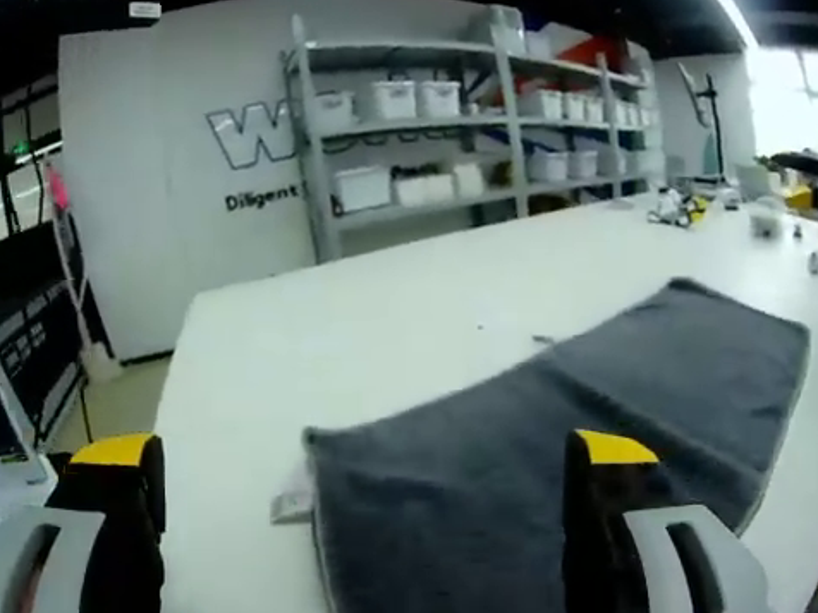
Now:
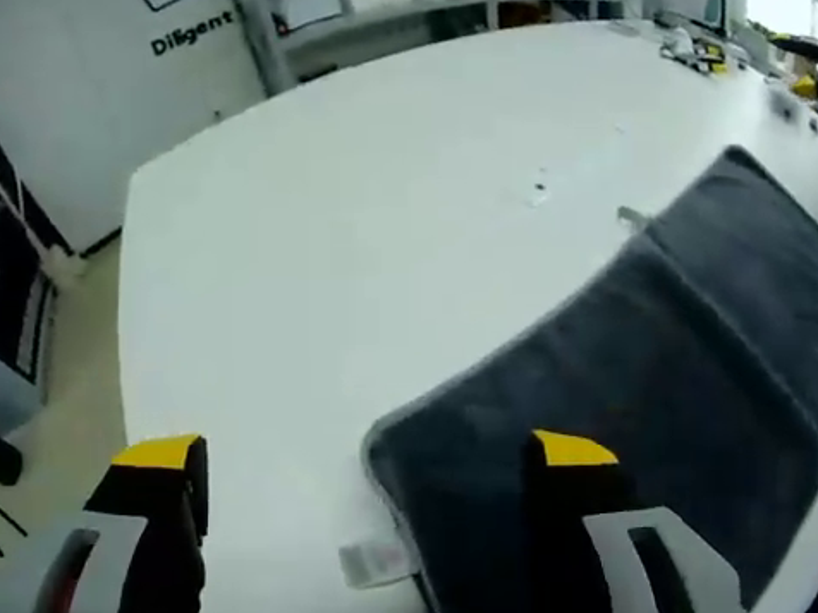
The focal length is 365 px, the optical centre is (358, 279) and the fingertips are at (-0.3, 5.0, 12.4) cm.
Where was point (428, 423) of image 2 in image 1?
[353, 436]
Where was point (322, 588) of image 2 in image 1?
[249, 519]
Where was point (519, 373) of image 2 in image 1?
[422, 420]
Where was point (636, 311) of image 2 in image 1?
[521, 393]
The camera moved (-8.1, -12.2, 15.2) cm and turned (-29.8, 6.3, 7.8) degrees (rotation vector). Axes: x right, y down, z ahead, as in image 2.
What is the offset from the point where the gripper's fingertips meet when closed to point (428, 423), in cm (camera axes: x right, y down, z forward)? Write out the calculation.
In image 1: (353, 436)
Lens distortion: small
Corrected for the turn = (353, 436) rotated by (29.8, -6.3, -7.8) degrees = (321, 240)
Parallax in y = 240 - 423 = -183 px
Pixels from centre = 240 - 279 = -39 px
Depth = (focal length × move down - pixels from centre × move ahead) / parallax = (365 × (-12.2) - (-39) × 15.2) / (-183) = (-4453 - (-592.8)) / (-183) = -3860.2 / (-183) = 21.1 cm
Right of the camera ≈ 4.4 cm
Down from the camera ≈ 8.9 cm
From the fingertips = (right, down, depth) - fingertips = (4.4, 8.9, 21.1) - (-0.3, 5.0, 12.4) = (4.7, 3.9, 8.7) cm
Between the fingers? no
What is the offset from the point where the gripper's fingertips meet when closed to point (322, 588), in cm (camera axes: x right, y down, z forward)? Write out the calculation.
In image 1: (249, 519)
Lens distortion: too large to triangulate
Depth by eye ≈ 16.1 cm
Right of the camera ≈ -2.2 cm
Down from the camera ≈ 18.7 cm
From the fingertips = (right, down, depth) - fingertips = (-2.2, 18.7, 16.1) - (-0.3, 5.0, 12.4) = (-1.9, 13.7, 3.7) cm
Between the fingers? no
